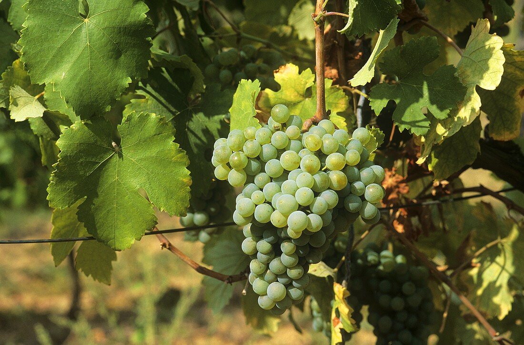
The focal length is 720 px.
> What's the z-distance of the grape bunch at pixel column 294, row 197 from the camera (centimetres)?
About 53.2 cm.
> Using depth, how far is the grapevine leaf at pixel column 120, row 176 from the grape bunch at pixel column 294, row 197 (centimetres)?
About 15.9 cm.
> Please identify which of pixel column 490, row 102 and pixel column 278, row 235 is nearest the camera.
Pixel column 278, row 235.
